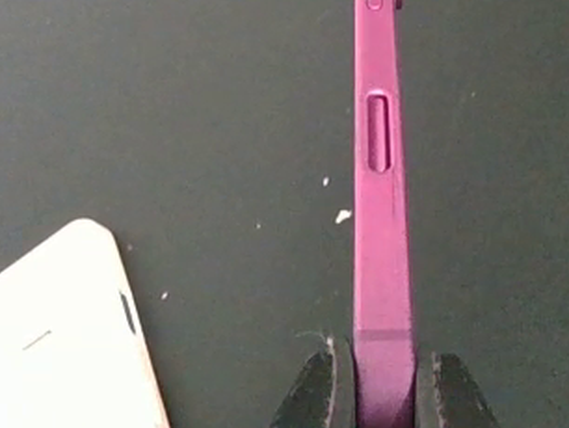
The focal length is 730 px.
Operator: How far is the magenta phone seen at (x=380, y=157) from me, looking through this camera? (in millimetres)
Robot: Around 105 millimetres
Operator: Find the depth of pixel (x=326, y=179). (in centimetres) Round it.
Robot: Around 29 centimetres
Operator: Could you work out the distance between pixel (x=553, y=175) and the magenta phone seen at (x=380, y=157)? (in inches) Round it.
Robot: Around 6 inches
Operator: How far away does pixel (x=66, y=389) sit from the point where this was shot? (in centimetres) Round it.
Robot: Around 29 centimetres
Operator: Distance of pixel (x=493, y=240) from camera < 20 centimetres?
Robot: No
